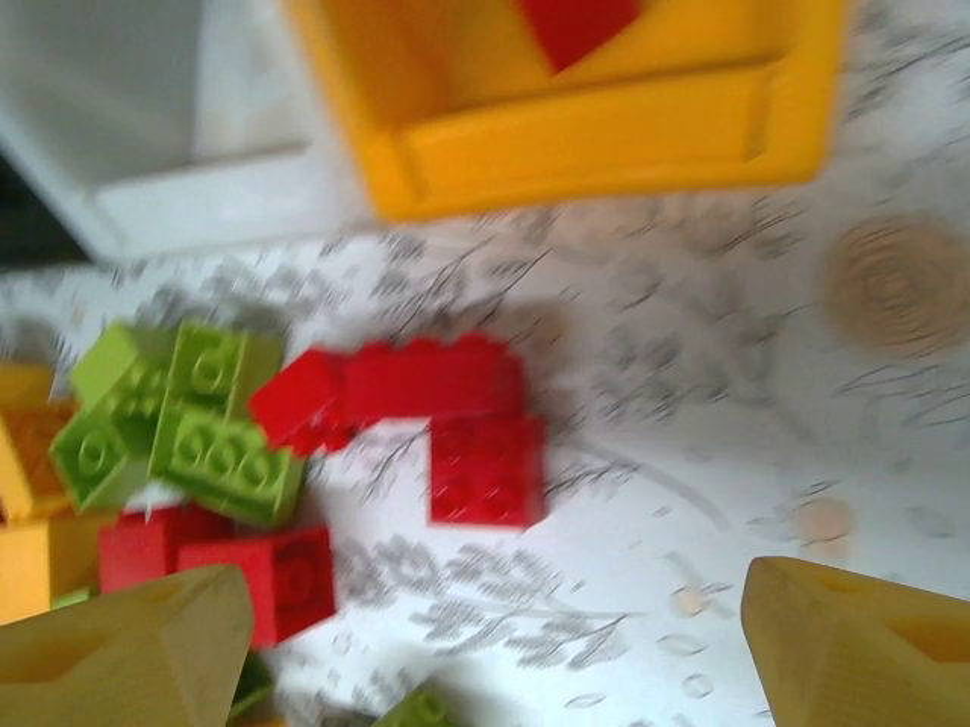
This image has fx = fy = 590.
Q1. Which one are the fingertips closer to: the light green brick located at [217, 461] or the red square lego located at [288, 567]?
[A] the red square lego [B] the light green brick
A1. [A]

Q2. The gripper needs to line up with the orange bin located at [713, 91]; what side-to-side move does that take?
[A] 51 millimetres to the right [B] 51 millimetres to the left
A2. [A]

Q3. I need the distance between the fingertips and the orange-yellow brick located at [32, 492].
[A] 736 millimetres [B] 397 millimetres [C] 214 millimetres [D] 1367 millimetres
A3. [C]

Q4. Still short of the orange bin after the jaws advance 100 millimetres straight ahead?
[A] Yes [B] No
A4. [B]

